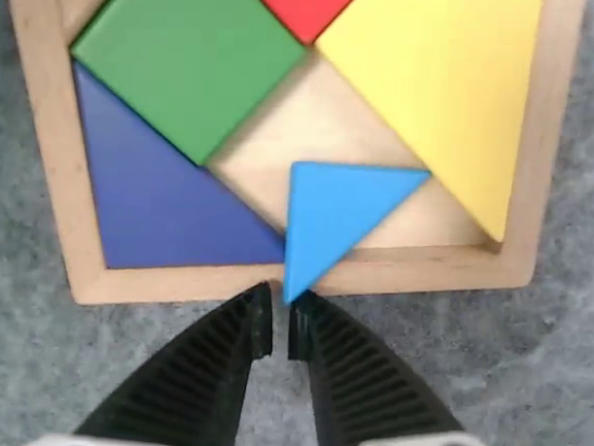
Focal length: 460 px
**Question:** When you look at this photo, can you tell me which of the two, the surface at (x=529, y=256) or the surface at (x=350, y=438), is positioned farther away from the camera that took it?
**Answer:** surface at (x=529, y=256)

**Question:** When you look at this photo, can you tell me which of the two, the surface at (x=297, y=45) or the surface at (x=174, y=305), is positioned farther away from the camera that took it?
**Answer:** surface at (x=174, y=305)

**Question:** How far away from the viewer does the surface at (x=509, y=58) sit (cm)? Leave out the unit.
**Answer:** 10.4

**Question:** Please report the distance between the lens and the surface at (x=484, y=206). Measure in cm. Leave out the unit.
**Answer:** 11.7

